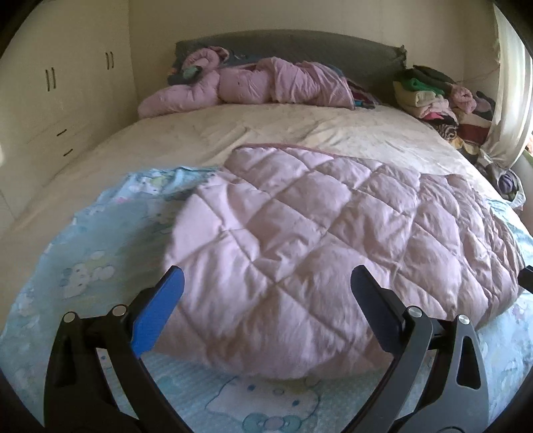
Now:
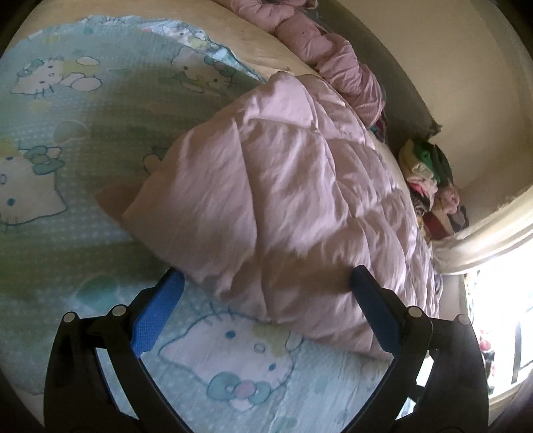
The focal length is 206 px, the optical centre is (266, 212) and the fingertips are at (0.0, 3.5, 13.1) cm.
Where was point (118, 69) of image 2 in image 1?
[118, 250]
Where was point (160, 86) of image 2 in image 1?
[148, 245]
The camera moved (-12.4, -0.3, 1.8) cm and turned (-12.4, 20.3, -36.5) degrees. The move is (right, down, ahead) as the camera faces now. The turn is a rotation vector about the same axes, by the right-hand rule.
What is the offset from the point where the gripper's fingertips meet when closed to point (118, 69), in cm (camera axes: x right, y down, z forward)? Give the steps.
Match in image 1: (118, 250)
Lens distortion: noticeable, but triangulation still works here
Corrected for the turn = (118, 250) rotated by (12.4, -20.3, 36.5) degrees = (-18, 40)
Shift in x = -18 - 118 = -136 px
Pixels from centre = -18 - 266 = -284 px
Depth = (focal length * move right - pixels from centre * move ahead) / shift = (206 * (-12.4) - (-284) * 1.8) / (-136) = (-2554.4 - (-511.2)) / (-136) = -2043.2 / (-136) = 15.0 cm
Right of the camera ≈ -17.6 cm
Down from the camera ≈ -17.0 cm
Offset = (right, down, depth) - fingertips = (-17.6, -17.0, 15.0) - (0.0, 3.5, 13.1) = (-17.6, -20.5, 1.9) cm
If I closed now, would that point be between the fingertips? no
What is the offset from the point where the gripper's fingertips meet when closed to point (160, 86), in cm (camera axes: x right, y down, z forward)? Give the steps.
Match in image 1: (148, 245)
Lens distortion: noticeable, but triangulation still works here
Corrected for the turn = (148, 245) rotated by (12.4, -20.3, 36.5) degrees = (39, 71)
Shift in x = 39 - 160 = -121 px
Pixels from centre = 39 - 266 = -227 px
Depth = (focal length * move right - pixels from centre * move ahead) / shift = (206 * (-12.4) - (-227) * 1.8) / (-121) = (-2554.4 - (-408.6)) / (-121) = -2145.8 / (-121) = 17.7 cm
Right of the camera ≈ -11.9 cm
Down from the camera ≈ -14.2 cm
Offset = (right, down, depth) - fingertips = (-11.9, -14.2, 17.7) - (0.0, 3.5, 13.1) = (-11.9, -17.7, 4.6) cm
If I closed now, would that point be between the fingertips? no
